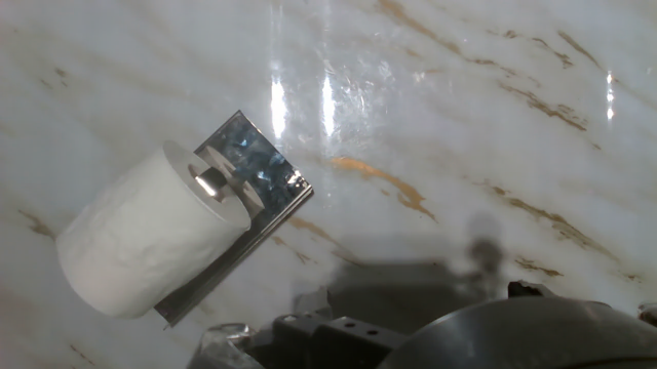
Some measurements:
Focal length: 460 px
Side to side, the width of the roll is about 111 mm.
